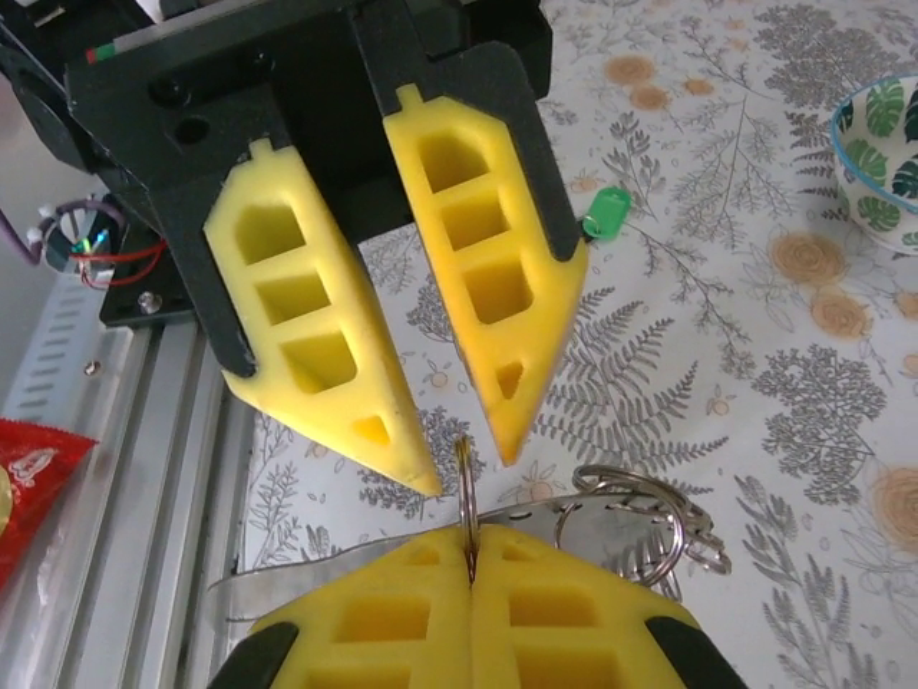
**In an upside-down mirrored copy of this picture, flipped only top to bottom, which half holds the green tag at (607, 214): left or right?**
right

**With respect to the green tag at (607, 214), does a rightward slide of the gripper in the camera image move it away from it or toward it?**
toward it

